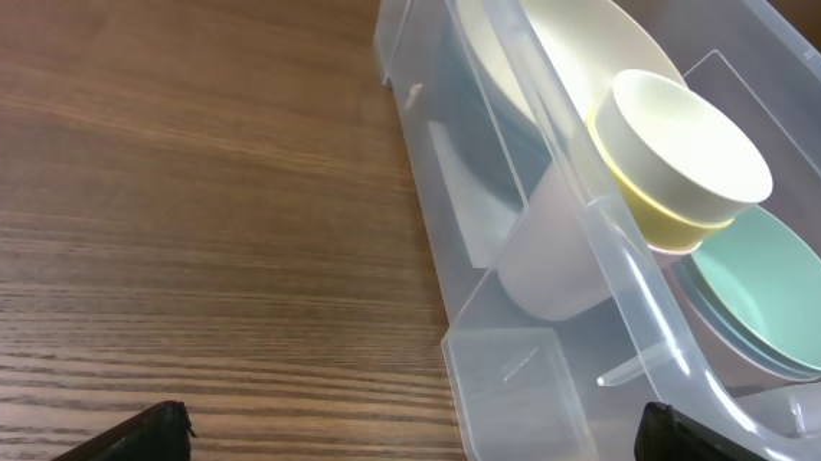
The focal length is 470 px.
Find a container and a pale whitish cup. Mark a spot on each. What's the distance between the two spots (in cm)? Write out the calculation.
Container: at (624, 368), depth: about 13.3 cm
Pale whitish cup: at (679, 149), depth: about 17.6 cm
Offset across the image: about 8.3 cm
Depth offset = 17.6 - 13.3 = 4.3 cm
Distance = sqrt(offset across the image^2 + depth offset^2) = sqrt(8.3^2 + 4.3^2) = 9.3 cm
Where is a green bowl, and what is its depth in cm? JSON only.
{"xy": [771, 281], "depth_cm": 29.5}
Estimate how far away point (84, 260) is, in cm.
20.0
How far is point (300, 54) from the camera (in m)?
0.328
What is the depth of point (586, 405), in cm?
15.3
